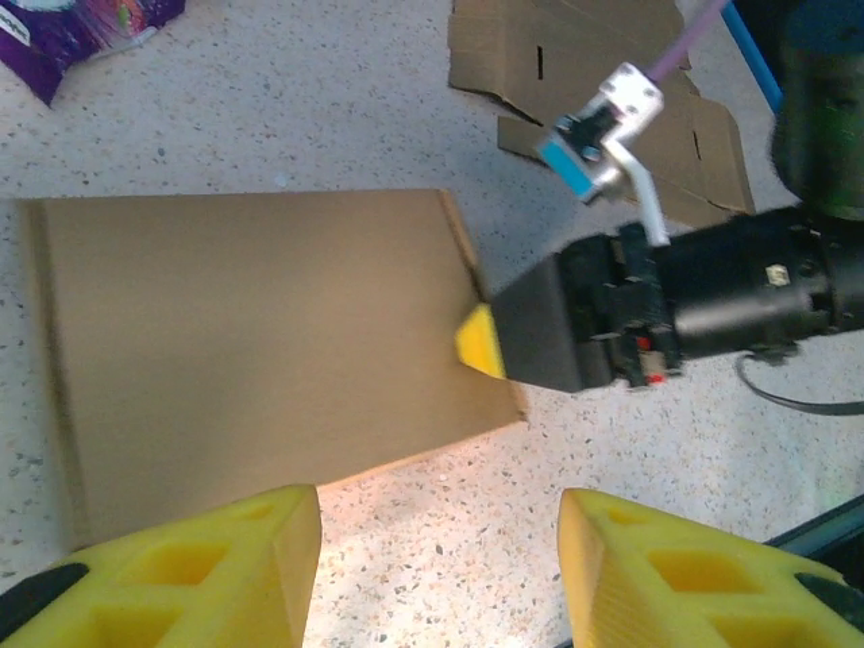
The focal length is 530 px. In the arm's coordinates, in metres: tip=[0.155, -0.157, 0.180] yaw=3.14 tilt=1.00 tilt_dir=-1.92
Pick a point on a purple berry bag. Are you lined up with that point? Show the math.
Purple berry bag: at (46, 34)
Going straight down, the gripper lands at: (262, 548)
Error right in the image ≈ -0.138 m
Error up in the image ≈ 0.223 m
Image right, in the arm's axes = (cos(yaw), sin(yaw)) = (cos(3.14), sin(3.14)) = (-1.000, 0.002)
Image up, in the arm's axes = (-sin(yaw), cos(yaw)) = (-0.002, -1.000)
Move = error right × image right + error up × image up = -0.138 × (-1.000, 0.002) + 0.223 × (-0.002, -1.000) = (0.138, -0.223) m
Goal = tip + move = (0.155, -0.157) + (0.138, -0.223) = (0.293, -0.380) m
Length of the move = √(0.138² + (-0.223)²) = 0.262 m
Lined up (within 0.02 m)? 0.262 ≥ 0.02, so no
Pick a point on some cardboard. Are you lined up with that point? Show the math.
Cardboard: at (247, 344)
Going straight down, the gripper lands at: (262, 548)
Error right in the image ≈ -0.023 m
Error up in the image ≈ 0.083 m
Image right, in the arm's axes = (cos(yaw), sin(yaw)) = (cos(3.14), sin(3.14)) = (-1.000, 0.002)
Image up, in the arm's axes = (-sin(yaw), cos(yaw)) = (-0.002, -1.000)
Move = error right × image right + error up × image up = -0.023 × (-1.000, 0.002) + 0.083 × (-0.002, -1.000) = (0.023, -0.083) m
Goal = tip + move = (0.155, -0.157) + (0.023, -0.083) = (0.178, -0.240) m
Length of the move = √(0.023² + (-0.083)²) = 0.086 m
Lined up (within 0.02 m)? 0.086 ≥ 0.02, so no
